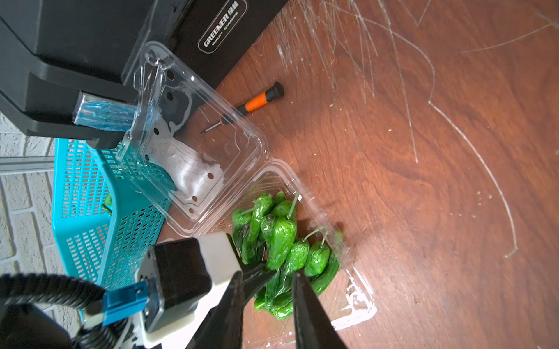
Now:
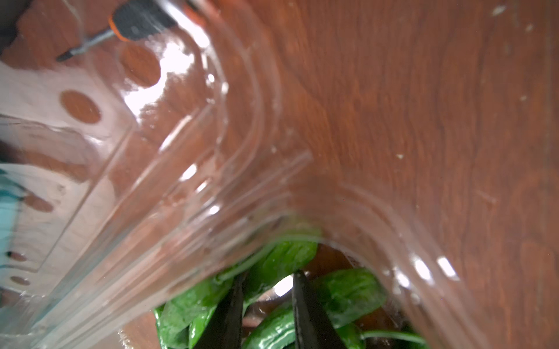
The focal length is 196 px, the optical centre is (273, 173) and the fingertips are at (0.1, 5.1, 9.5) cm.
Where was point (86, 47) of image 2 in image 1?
[210, 128]
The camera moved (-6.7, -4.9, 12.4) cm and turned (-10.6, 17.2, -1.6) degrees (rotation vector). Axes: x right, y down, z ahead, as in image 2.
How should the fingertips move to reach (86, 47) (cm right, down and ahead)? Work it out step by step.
In image 1: (210, 128)
Lens distortion: small
Without the rotation = (210, 128) rotated by (10.6, -17.2, 1.6) degrees = (130, 73)
Disparity in x = 130 - 86 = 44 px
Pixels from centre = 130 - 273 = -143 px
Depth = (focal length * move right - pixels from centre * move ahead) / disparity = (196 * (-6.7) - (-143) * 12.4) / 44 = (-1313.2 - (-1773.2)) / 44 = 460 / 44 = 10.5 cm
Right of the camera ~ -10.1 cm
Down from the camera ~ -6.3 cm
Offset = (right, down, depth) - fingertips = (-10.1, -6.3, 10.5) - (0.1, 5.1, 9.5) = (-10.2, -11.4, 1.0) cm
Between the fingers? no
